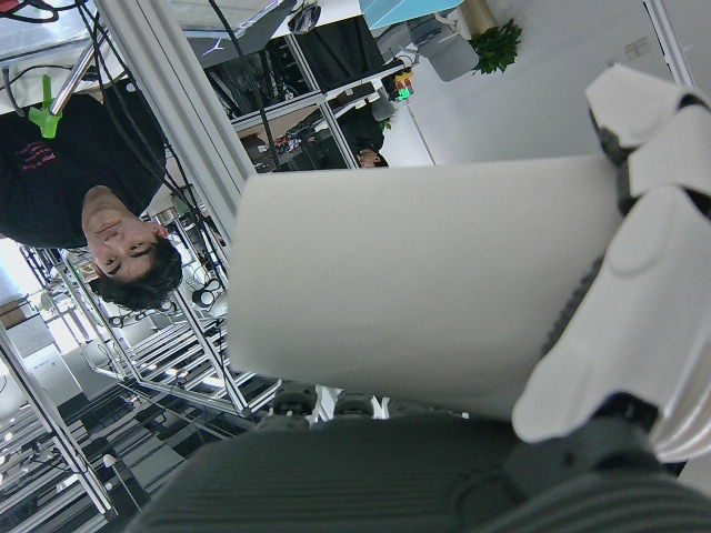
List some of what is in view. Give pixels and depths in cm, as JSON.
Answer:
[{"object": "person", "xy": [111, 233], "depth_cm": 113.9}]

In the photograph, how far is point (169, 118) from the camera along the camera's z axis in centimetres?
51.4

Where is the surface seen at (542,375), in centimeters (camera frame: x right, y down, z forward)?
(3.2, 1.8, 8.8)

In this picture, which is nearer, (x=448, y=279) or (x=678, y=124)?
(x=678, y=124)

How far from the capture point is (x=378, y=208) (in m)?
0.119

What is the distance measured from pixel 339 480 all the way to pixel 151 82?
51.2 cm

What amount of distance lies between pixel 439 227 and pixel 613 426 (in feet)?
0.173

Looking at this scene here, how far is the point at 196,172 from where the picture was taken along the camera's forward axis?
524 millimetres

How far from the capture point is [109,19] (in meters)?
0.500

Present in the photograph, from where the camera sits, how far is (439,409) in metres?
0.127

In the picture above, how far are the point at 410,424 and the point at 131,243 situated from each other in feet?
3.795

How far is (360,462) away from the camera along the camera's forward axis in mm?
97

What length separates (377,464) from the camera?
96mm

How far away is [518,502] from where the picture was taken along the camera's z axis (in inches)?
3.24

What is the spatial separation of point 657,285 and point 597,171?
0.038 metres

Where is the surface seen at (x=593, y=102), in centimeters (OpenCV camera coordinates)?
(5.1, -3.6, 11.0)

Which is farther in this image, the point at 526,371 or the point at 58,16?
the point at 58,16
